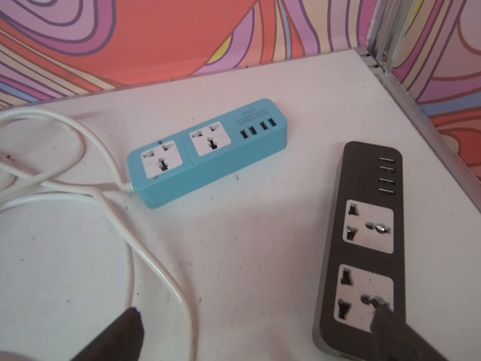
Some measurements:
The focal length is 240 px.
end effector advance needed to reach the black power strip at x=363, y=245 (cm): 8.3
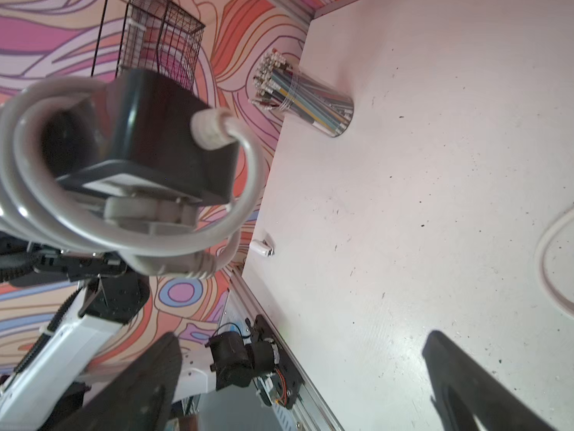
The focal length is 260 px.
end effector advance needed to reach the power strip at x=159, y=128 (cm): 2.9
